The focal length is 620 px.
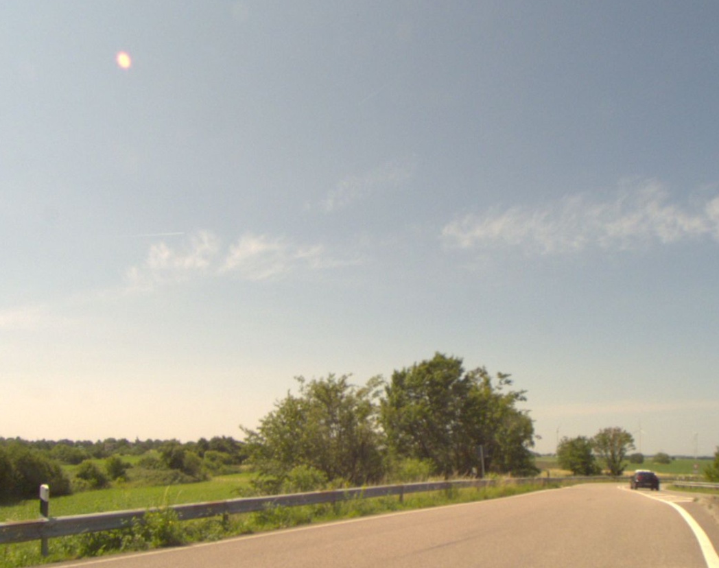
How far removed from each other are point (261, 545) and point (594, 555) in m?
5.71

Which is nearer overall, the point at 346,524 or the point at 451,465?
the point at 346,524

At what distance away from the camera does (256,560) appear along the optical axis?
878 cm

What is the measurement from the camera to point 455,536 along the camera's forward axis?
1122cm

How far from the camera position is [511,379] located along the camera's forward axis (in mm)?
41684

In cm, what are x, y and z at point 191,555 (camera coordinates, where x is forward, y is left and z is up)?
(956, 280, -438)

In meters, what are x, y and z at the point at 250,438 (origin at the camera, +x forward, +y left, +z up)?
(25.37, 4.57, -6.29)

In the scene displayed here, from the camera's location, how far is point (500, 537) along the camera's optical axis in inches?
440

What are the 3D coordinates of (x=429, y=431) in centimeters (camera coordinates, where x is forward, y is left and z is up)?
(3474, -400, -825)

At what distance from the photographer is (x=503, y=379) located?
137ft

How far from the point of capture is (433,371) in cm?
3745

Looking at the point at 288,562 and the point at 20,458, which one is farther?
the point at 20,458

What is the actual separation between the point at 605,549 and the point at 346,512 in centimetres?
711

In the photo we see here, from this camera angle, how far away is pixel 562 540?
420 inches

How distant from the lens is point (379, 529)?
12.7 metres

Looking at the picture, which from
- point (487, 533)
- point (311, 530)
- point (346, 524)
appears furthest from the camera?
point (346, 524)

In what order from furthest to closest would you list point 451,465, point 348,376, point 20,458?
1. point 20,458
2. point 451,465
3. point 348,376

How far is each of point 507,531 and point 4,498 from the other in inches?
2697

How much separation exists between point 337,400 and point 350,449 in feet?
6.61

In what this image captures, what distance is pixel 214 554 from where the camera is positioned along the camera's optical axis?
31.3 feet

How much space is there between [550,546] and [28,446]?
7829 cm

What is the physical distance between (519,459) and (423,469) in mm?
34331

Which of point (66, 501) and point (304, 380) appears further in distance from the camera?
point (66, 501)
